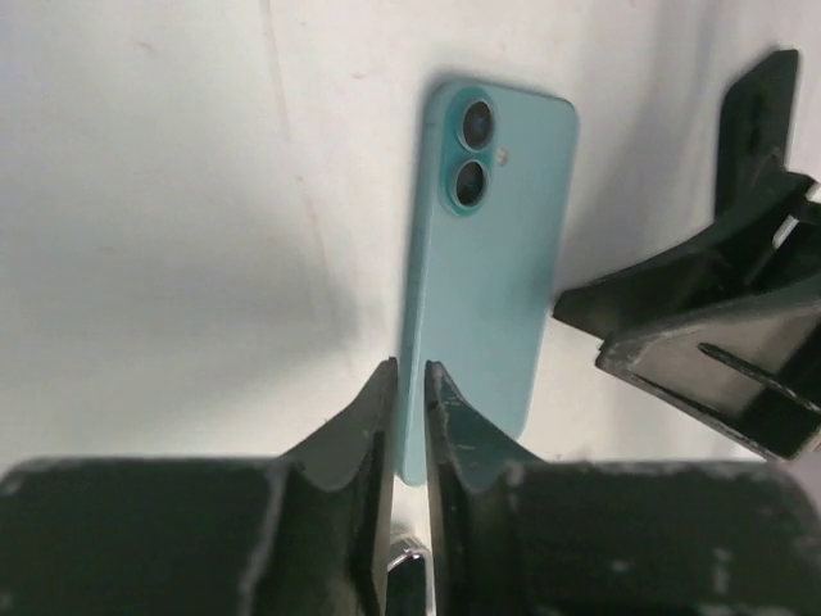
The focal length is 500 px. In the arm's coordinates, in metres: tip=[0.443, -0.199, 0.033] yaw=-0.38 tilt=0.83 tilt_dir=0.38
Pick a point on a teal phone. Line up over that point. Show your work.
Teal phone: at (494, 257)
Going straight down, the gripper lands at: (365, 346)
Gap right in the picture ≈ 0.060 m
Gap up in the picture ≈ 0.021 m
Picture right, in the arm's axes = (cos(yaw), sin(yaw)) = (cos(-0.38), sin(-0.38)) = (0.929, -0.371)
Picture up, in the arm's axes = (-sin(yaw), cos(yaw)) = (0.371, 0.929)
Move = gap right * picture right + gap up * picture up = 0.060 * (0.929, -0.371) + 0.021 * (0.371, 0.929) = (0.064, -0.003) m
Goal = tip + move = (0.443, -0.199) + (0.064, -0.003) = (0.507, -0.202) m
Length of the move = sqrt(0.064^2 + (-0.003)^2) = 0.064 m
Lined up before the move (within 0.02 m)? 0.064 >= 0.02, so no
